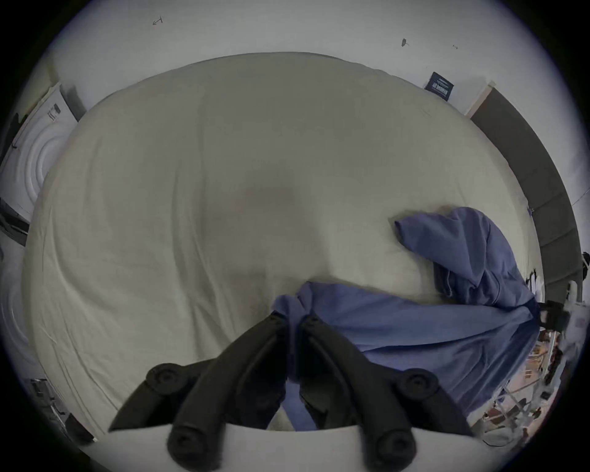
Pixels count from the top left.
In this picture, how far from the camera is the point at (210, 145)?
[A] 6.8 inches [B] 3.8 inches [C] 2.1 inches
[A] 6.8 inches
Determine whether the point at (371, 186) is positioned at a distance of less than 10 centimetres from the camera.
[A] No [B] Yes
[A] No
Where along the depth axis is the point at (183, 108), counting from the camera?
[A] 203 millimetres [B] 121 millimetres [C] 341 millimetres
[A] 203 millimetres
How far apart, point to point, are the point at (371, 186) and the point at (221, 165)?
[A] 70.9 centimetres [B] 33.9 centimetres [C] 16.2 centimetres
[C] 16.2 centimetres
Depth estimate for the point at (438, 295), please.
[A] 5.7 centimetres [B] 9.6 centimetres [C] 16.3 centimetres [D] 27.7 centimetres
[C] 16.3 centimetres
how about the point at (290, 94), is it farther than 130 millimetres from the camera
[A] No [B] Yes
[B] Yes
